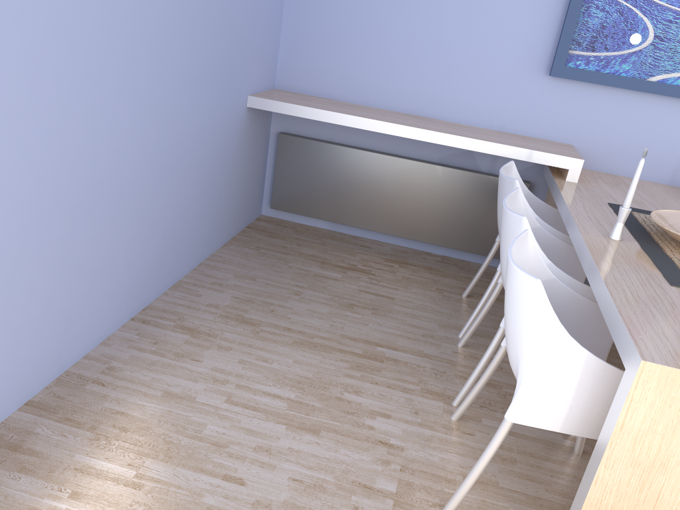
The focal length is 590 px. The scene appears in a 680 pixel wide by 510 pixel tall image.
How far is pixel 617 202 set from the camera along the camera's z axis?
2.77 m

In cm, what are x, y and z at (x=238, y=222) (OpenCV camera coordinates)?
(-62, -20, 359)

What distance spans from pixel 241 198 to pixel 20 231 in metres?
1.86

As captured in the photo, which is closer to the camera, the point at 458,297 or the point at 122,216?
the point at 122,216

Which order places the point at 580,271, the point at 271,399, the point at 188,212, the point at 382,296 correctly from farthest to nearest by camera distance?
the point at 382,296 > the point at 188,212 > the point at 580,271 > the point at 271,399

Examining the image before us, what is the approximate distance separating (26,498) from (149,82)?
4.85 feet

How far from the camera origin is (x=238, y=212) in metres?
3.55

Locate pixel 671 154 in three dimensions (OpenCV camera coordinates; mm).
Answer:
(1867, -566, 3314)

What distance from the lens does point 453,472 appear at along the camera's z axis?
6.42 feet

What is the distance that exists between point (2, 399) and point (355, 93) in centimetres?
255

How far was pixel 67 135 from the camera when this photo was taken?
1854 mm

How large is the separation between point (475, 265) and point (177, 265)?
1.86 metres

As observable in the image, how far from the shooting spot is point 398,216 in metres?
3.72

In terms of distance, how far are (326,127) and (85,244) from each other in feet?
6.47

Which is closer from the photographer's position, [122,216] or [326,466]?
[326,466]

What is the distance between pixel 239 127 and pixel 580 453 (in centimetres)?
231

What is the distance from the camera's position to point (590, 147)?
3.40m

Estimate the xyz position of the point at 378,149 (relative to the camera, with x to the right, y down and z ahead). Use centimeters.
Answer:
(24, -66, 368)

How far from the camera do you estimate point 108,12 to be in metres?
1.92

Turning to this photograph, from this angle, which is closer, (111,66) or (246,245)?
(111,66)

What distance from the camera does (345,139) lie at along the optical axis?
3.71m

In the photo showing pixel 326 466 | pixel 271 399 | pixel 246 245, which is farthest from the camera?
pixel 246 245

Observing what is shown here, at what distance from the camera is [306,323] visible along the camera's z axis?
273cm
